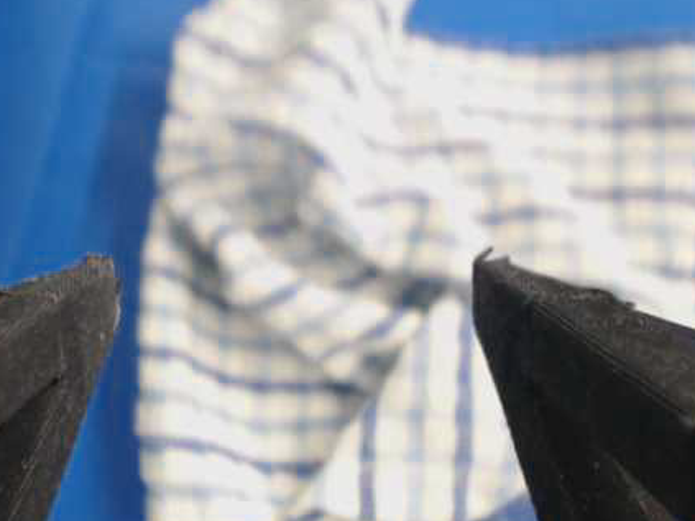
- sensor-to-point at (79, 106) distance: 14.5 inches
- the point at (421, 227) → the point at (2, 132) length: 6.1 inches
- the point at (142, 130) range from camera: 14.2 inches
- the point at (2, 132) range from camera: 14.3 inches
- dist the point at (36, 221) to the point at (79, 106): 1.9 inches
- straight-line distance the point at (229, 255) to the point at (368, 138): 2.3 inches
- the point at (421, 227) camera distance: 12.7 inches
